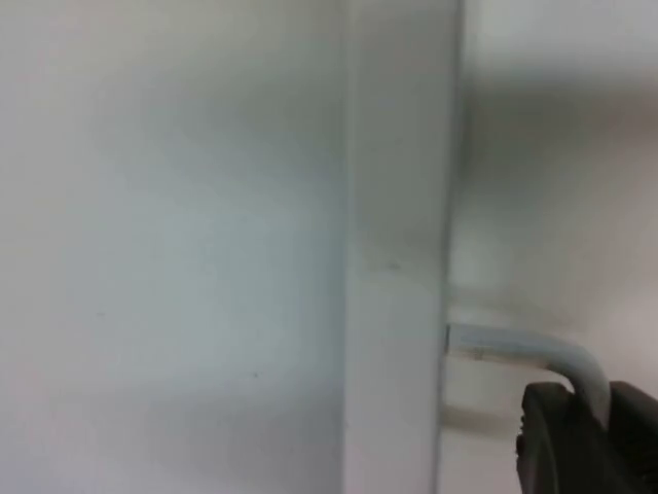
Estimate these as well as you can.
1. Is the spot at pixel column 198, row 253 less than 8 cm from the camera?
no
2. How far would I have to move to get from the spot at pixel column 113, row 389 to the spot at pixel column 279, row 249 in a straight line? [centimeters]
It's about 7.4 cm.
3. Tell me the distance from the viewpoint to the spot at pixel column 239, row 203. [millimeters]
It's roughly 159 mm from the lens.
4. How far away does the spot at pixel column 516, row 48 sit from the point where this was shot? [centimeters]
13.0 cm from the camera.
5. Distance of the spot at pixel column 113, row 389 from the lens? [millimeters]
It's about 190 mm away.
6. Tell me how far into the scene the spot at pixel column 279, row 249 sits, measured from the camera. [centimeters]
Depth: 15.9 cm.
